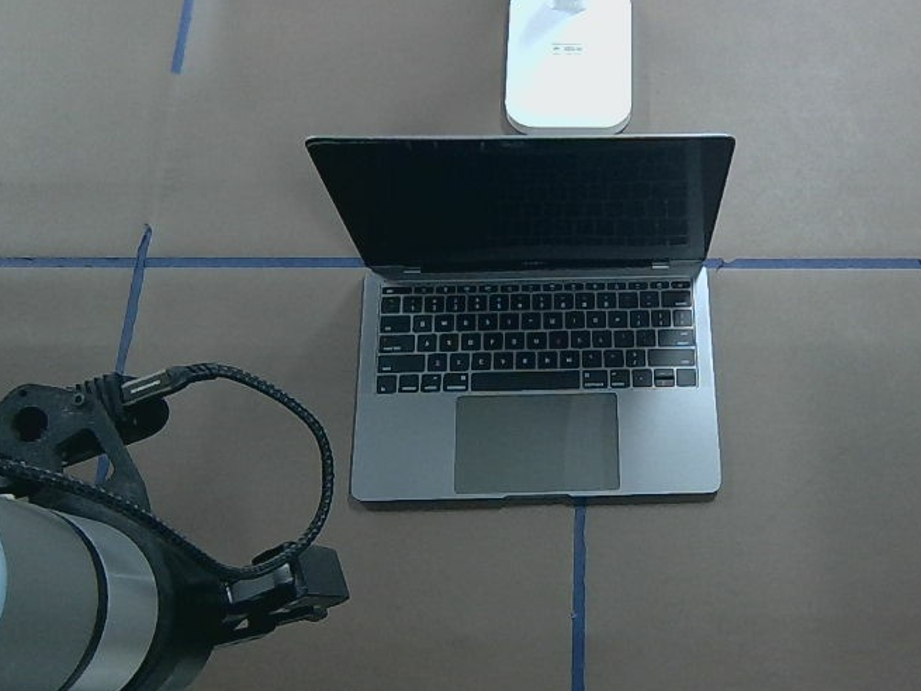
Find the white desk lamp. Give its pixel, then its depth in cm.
(568, 38), 96.1 cm
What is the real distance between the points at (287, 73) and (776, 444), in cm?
59.7
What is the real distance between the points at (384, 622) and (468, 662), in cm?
7.5
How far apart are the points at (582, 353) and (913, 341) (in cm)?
29.4
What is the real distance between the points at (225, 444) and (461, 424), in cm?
20.0
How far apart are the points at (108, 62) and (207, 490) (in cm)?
46.1
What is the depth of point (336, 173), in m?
0.93
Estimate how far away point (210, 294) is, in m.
0.89
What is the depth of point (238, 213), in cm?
91.0
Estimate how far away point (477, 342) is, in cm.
85.7
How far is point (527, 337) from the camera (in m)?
0.86
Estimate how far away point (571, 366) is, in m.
0.85
